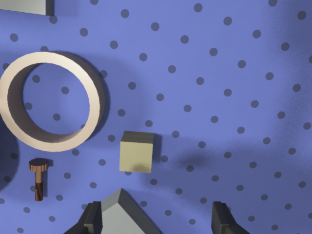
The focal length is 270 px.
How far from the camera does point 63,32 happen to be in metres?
0.255

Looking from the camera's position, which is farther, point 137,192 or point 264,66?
point 137,192

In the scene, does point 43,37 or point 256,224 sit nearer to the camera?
point 43,37

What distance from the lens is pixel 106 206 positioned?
0.283 m

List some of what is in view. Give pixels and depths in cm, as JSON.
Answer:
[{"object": "cube", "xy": [136, 151], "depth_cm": 25.5}, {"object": "bolt", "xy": [38, 169], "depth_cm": 27.5}]

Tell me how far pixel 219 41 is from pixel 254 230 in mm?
216

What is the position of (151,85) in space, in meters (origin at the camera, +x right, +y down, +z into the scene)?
(-0.005, -0.030, 0.268)

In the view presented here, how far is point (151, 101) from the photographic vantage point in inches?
10.72

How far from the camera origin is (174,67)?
0.861 ft

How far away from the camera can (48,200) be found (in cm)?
30.6

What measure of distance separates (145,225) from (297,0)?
266mm

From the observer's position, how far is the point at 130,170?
0.261 m

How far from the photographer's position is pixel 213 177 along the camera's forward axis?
0.967ft

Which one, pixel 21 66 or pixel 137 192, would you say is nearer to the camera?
pixel 21 66

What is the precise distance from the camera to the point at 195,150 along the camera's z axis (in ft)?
0.938

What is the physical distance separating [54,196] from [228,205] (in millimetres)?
195

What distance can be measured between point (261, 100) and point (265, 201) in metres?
0.116

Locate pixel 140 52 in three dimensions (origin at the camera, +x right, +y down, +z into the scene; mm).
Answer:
(-15, -62, 259)
